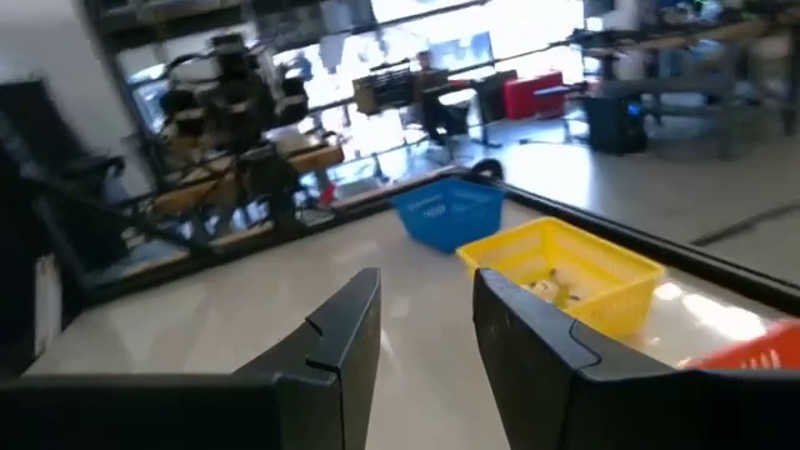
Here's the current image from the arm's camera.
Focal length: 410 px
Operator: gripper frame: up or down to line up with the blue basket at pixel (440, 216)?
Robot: down
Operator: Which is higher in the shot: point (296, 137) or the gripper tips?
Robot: point (296, 137)
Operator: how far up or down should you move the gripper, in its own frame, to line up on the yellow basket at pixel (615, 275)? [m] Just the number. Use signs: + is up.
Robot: -0.108
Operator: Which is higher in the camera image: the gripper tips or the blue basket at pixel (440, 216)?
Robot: the blue basket at pixel (440, 216)
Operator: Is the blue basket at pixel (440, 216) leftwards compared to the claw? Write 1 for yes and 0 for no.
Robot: 0
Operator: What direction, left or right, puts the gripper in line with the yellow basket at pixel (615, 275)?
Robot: right
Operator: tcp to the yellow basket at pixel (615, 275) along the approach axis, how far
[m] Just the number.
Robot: 0.217
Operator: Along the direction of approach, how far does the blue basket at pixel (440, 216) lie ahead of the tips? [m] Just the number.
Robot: 0.393
